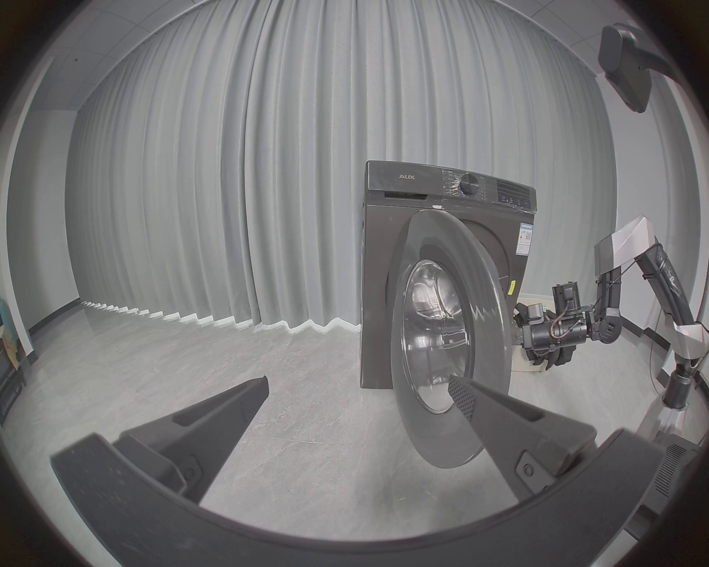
Prompt: Distance from camera: which is greater, the surface at (376, 199) or the surface at (363, 358)? Tell me briefly.
Response: the surface at (363, 358)

Prompt: What depth does the camera see the surface at (268, 264) at? (Unit: inches) Tell me briefly.
Response: Looks like 43.3 inches.

Prompt: Find the distance between the surface at (295, 116) and the camera. (Unit: inches) Tell me briefly.
Response: Approximately 32.2 inches.

Prompt: Which is farther out, the surface at (269, 254) or the surface at (267, 358)? Answer in a sentence.
Response: It's the surface at (269, 254).

